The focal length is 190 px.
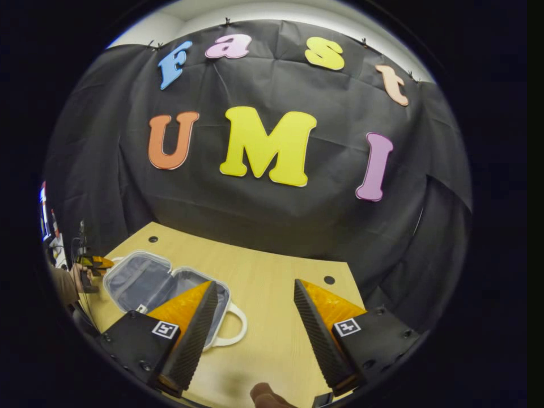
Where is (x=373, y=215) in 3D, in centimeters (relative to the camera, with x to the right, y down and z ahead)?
(45.8, 4.4, 74.5)

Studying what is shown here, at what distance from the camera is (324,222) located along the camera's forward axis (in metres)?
0.752

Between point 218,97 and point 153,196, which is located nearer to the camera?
point 218,97

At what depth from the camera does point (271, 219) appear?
0.763 m

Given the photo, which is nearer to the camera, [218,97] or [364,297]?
[218,97]

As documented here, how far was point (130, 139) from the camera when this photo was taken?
0.795 meters

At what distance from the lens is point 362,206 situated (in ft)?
2.381

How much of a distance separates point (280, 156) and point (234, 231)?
0.418m

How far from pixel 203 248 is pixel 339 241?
615 millimetres

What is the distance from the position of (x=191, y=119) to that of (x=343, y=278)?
1.071 meters

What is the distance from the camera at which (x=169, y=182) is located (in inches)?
31.52

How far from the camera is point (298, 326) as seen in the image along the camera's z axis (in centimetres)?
45.7

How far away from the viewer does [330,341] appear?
0.062 m

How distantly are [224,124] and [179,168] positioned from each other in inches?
12.24

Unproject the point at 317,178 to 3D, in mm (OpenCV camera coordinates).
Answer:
(173, -112, 684)

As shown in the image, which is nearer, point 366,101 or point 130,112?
point 366,101

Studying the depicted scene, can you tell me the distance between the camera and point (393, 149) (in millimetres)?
646

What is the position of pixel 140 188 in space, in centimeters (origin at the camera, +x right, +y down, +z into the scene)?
(-71.8, -11.5, 84.3)

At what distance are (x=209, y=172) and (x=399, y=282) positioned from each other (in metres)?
1.240

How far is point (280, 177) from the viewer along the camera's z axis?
27.57 inches

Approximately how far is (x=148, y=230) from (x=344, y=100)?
3.724ft
